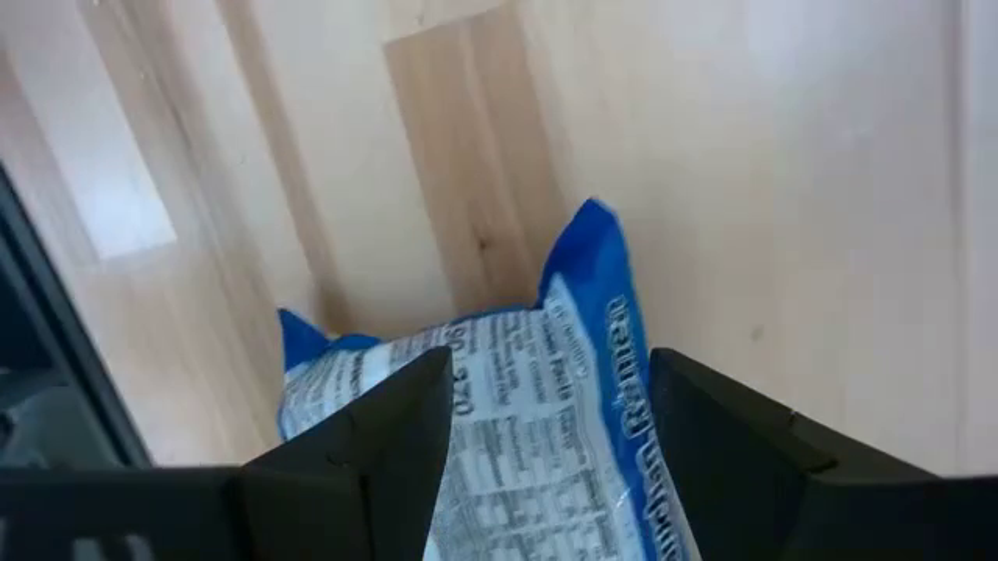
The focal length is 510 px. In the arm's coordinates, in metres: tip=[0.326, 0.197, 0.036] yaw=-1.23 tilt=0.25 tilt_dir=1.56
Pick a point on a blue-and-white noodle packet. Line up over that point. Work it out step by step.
Blue-and-white noodle packet: at (537, 452)
Spot straight below the gripper: (561, 358)
Error right in the picture: about -0.005 m
Error up in the picture: about -0.024 m
Picture right, in the arm's axes = (cos(yaw), sin(yaw)) = (cos(-1.23), sin(-1.23)) = (0.334, -0.942)
Picture up, in the arm's axes = (-sin(yaw), cos(yaw)) = (0.942, 0.334)
Move = error right * picture right + error up * picture up = -0.005 * (0.334, -0.942) + (-0.024) * (0.942, 0.334) = (-0.024, -0.003) m
Target = tip + move = (0.326, 0.197) + (-0.024, -0.003) = (0.302, 0.194) m
Distance to move = sqrt((-0.024)^2 + (-0.003)^2) = 0.024 m
Lined up to begin with (within 0.02 m)? 0.024 >= 0.02, so no
